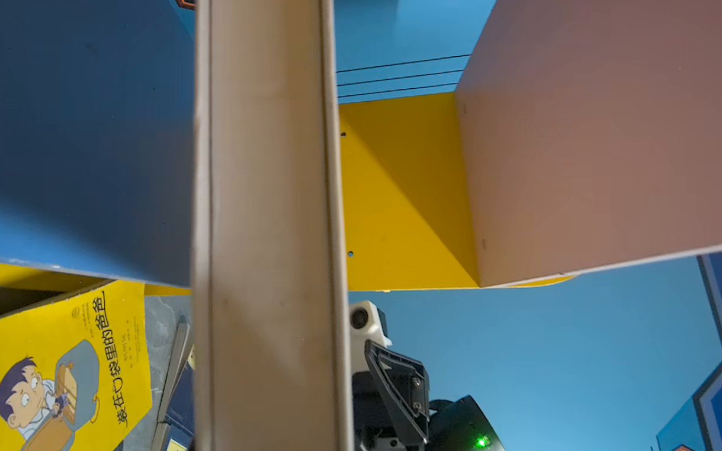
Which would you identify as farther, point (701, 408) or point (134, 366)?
point (701, 408)

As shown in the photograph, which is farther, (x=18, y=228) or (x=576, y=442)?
(x=576, y=442)

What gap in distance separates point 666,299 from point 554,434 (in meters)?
0.300

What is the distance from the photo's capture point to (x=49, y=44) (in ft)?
0.480

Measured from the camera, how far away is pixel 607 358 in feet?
2.686

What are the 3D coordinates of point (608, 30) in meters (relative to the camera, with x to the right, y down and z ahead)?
(0.111, -0.086, 0.212)

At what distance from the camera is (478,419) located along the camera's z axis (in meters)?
0.417

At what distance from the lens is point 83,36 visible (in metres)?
0.169

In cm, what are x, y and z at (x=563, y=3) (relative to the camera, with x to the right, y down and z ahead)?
(10.8, -11.6, 24.4)

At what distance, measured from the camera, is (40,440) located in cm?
25.5

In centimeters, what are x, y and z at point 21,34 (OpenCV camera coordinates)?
(-13.6, -7.2, 13.1)

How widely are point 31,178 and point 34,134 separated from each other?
0.017 m

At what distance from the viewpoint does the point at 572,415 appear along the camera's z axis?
2.614ft

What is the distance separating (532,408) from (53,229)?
82.3cm

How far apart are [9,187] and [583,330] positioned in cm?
88.8

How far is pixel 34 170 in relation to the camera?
0.453ft

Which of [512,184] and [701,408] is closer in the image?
[512,184]

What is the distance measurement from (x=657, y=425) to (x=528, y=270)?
656 mm

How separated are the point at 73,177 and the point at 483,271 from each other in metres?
0.359

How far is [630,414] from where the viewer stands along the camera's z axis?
31.54 inches

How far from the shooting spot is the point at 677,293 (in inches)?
33.32

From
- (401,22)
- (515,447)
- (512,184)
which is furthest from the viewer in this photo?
(515,447)

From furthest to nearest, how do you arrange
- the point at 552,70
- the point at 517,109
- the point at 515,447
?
the point at 515,447, the point at 517,109, the point at 552,70
